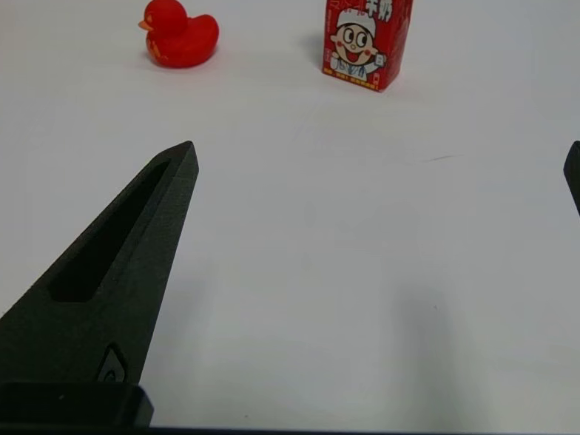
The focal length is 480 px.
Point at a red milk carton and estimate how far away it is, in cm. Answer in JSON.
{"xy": [371, 12], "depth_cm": 30.5}
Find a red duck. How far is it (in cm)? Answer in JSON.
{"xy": [178, 34], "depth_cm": 32.7}
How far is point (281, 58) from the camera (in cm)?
36.2
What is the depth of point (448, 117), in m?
0.32
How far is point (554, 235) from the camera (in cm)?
24.9
